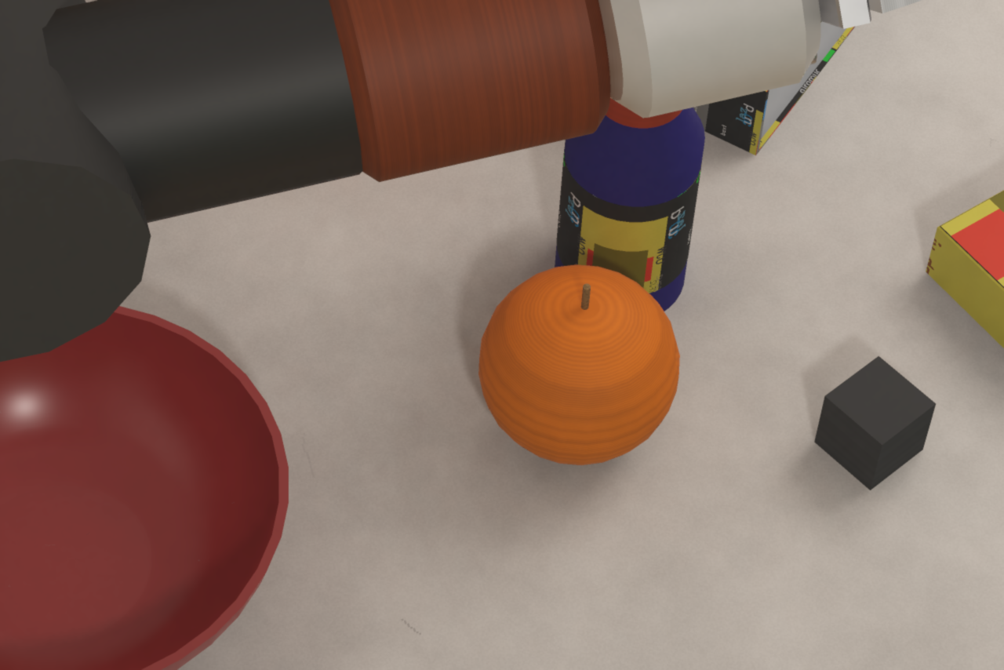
- need distance the block at 874,422 to pixel 123,274
Measure in centimetres. Round it. Reply in plain English.
- The block at 874,422 and pixel 123,274 sit about 41 cm from each other.
- Which is nearer to the camera, would you say: pixel 543,151 or pixel 620,322? Reply in plain English.
- In the depth comparison of pixel 543,151 and pixel 620,322, the closer one is pixel 620,322.
- Distance of the block at 874,422 from the lens in centimetres? Round it. Reply in plain English.
- From the lens, the block at 874,422 is about 84 cm away.
- I'd like the distance from the camera to pixel 126,371. Measure in centimetres. Round it. Reply in plain English.
- The distance from the camera to pixel 126,371 is 84 cm.
- So how far away from us is pixel 133,302 in this picture in centimetres? Round it. Reply in plain English.
- Seen from the camera, pixel 133,302 lies at a depth of 89 cm.
- pixel 748,446 or pixel 123,274 nearer to camera
Reply in plain English.
- Depth-wise, of pixel 748,446 and pixel 123,274, the nearer is pixel 123,274.
- Work out how far pixel 12,431 is from the camera's viewpoint. Measure in centimetres. Round it. Reply in plain English.
- The distance between the lens and pixel 12,431 is 84 cm.
- Distance between pixel 748,446 and pixel 543,151 please
Measure in centimetres. Round it. Reply in plain English.
- A string stretched from pixel 748,446 to pixel 543,151 would measure 15 cm.
